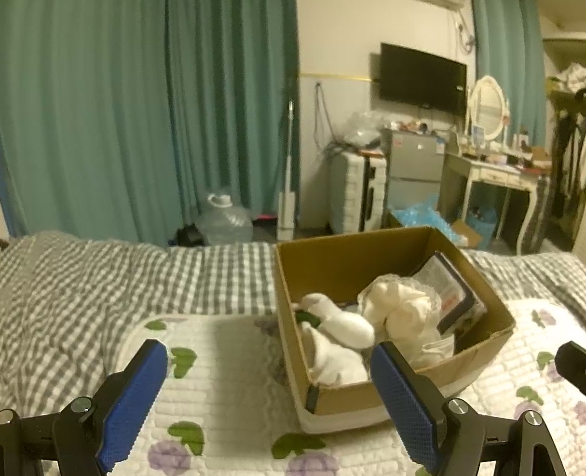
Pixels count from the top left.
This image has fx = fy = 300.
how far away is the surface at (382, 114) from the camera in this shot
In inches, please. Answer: It's 77.2 inches away.
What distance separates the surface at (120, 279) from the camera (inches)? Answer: Looks like 17.5 inches.
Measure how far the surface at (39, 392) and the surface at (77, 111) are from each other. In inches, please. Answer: Close to 44.8 inches.
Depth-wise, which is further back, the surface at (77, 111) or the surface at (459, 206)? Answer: Probably the surface at (459, 206).
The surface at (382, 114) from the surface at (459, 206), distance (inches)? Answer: Estimated: 33.7 inches.
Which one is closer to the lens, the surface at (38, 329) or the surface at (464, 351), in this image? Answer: The surface at (464, 351), by the look of it.
